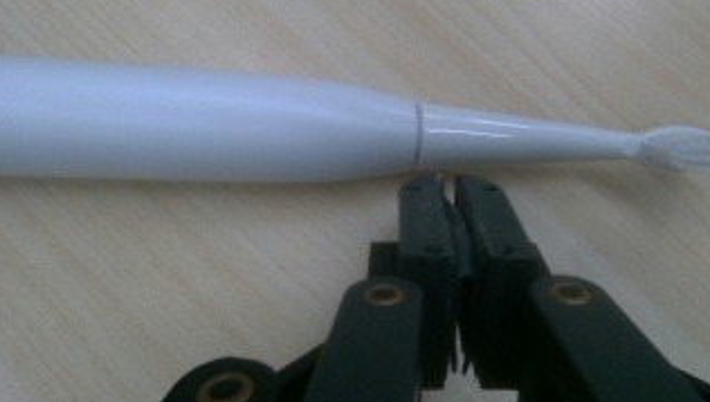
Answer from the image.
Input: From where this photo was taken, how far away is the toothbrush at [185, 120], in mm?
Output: I'd estimate 108 millimetres.
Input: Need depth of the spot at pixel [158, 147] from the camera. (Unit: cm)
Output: Somewhere near 11 centimetres.
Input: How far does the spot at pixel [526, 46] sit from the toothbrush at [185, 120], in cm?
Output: I get 10 centimetres.
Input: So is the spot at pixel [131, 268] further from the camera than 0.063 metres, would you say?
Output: yes
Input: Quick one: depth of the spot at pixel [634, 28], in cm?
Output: The spot at pixel [634, 28] sits about 15 centimetres away.
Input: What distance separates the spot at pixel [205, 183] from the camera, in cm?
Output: About 12 centimetres from the camera.
